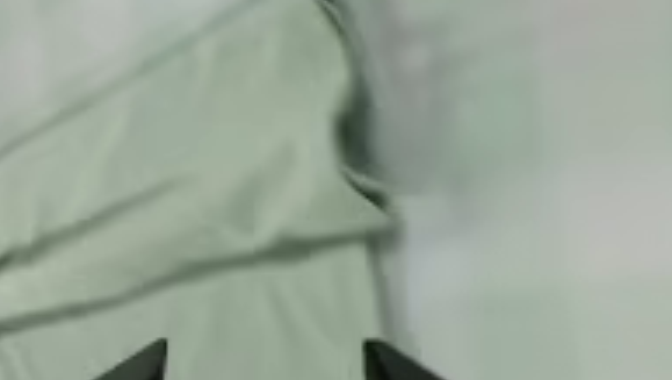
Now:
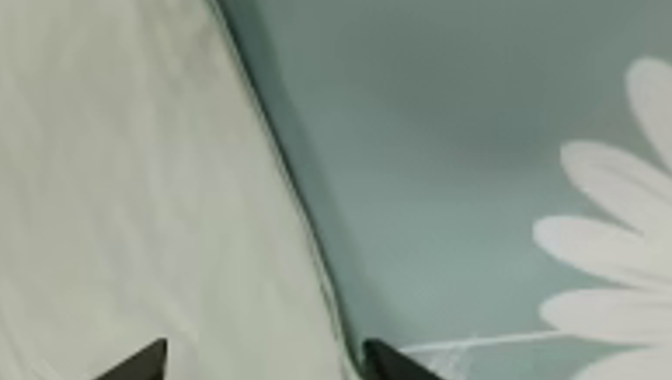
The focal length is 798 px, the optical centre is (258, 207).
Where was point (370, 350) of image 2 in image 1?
on the gripper
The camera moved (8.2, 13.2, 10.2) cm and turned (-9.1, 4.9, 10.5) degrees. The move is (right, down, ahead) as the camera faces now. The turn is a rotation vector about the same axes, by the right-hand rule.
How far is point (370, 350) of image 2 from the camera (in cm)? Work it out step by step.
In image 1: it moves with the camera, so can't triangulate
Depth by eye ≈ 19.1 cm
